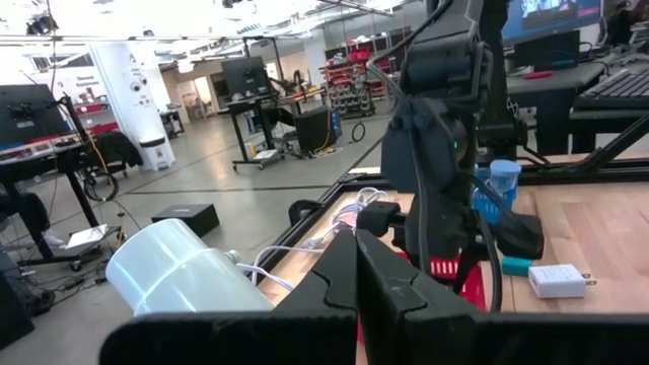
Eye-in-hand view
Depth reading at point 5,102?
277.3 cm
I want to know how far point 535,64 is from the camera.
108.8 cm
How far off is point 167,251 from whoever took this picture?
31.4 cm
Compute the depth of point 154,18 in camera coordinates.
494.7 cm
